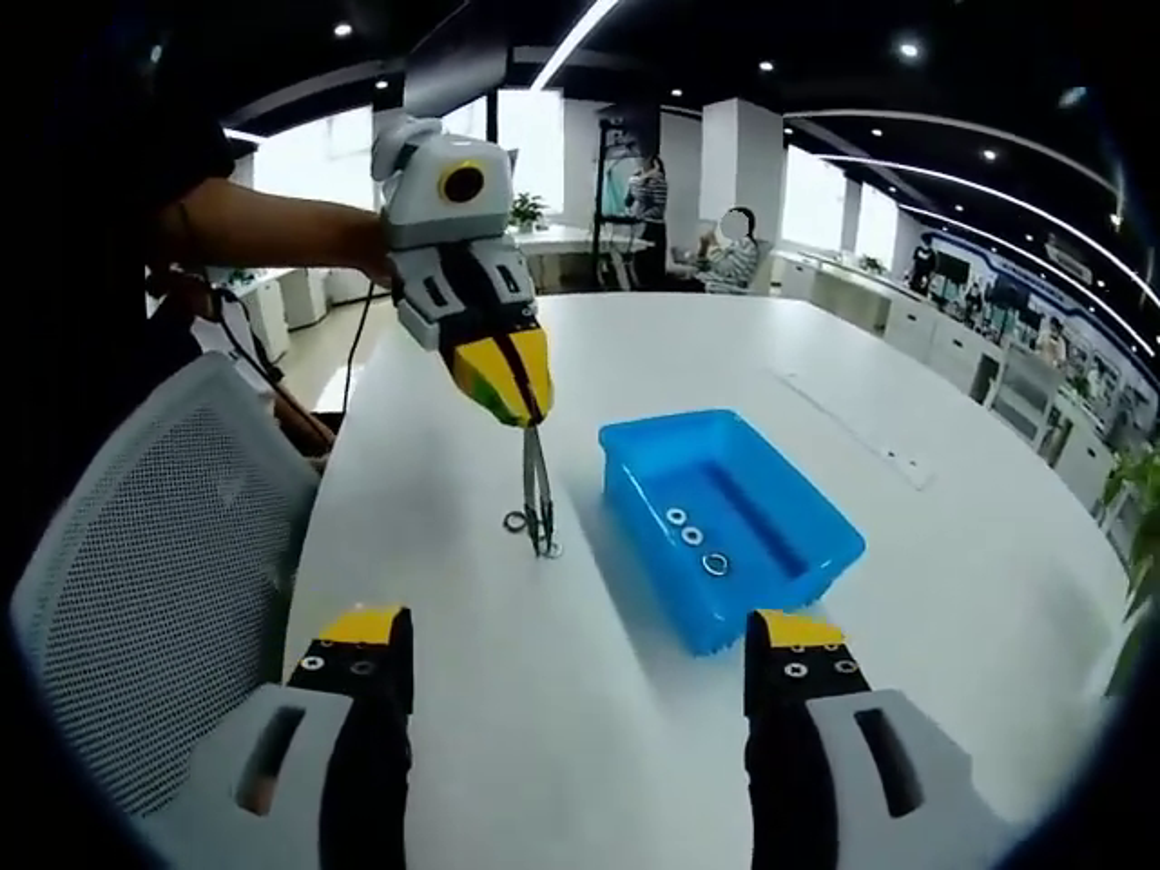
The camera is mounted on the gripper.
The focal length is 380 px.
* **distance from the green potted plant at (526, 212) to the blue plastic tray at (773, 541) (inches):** 127
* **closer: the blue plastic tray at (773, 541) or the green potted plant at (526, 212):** blue plastic tray
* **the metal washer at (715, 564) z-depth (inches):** 9
